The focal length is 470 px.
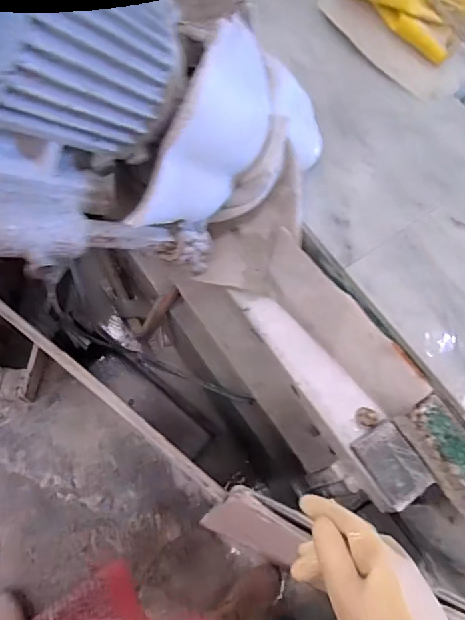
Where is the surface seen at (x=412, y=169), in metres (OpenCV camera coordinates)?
(0.223, -0.175, 0.586)

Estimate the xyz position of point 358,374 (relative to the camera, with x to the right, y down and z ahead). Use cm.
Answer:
(14.6, 7.5, 54.8)

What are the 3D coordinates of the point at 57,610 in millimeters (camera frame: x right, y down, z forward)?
(-190, 326, 512)

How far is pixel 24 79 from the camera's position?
0.30 meters

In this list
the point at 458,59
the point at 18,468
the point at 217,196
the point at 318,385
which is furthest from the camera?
the point at 18,468

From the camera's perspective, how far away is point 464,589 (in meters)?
0.66

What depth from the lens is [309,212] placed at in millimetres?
568

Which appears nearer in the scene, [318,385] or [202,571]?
[318,385]

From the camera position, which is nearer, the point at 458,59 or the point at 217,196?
the point at 217,196

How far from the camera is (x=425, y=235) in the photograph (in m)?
0.56

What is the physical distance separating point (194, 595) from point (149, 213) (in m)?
0.95

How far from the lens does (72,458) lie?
108.8cm

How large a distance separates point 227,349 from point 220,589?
584 millimetres

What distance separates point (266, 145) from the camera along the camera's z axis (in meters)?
0.49

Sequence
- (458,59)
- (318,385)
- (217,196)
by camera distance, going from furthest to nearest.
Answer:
(458,59) → (318,385) → (217,196)

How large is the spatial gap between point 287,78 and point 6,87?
1.089ft

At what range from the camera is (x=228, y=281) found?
595 mm

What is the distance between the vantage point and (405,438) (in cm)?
52.9

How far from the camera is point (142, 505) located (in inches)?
42.51

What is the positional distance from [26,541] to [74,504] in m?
0.12

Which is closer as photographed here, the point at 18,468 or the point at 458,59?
the point at 458,59

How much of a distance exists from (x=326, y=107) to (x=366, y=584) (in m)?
0.55

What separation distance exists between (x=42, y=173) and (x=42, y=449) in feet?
2.85
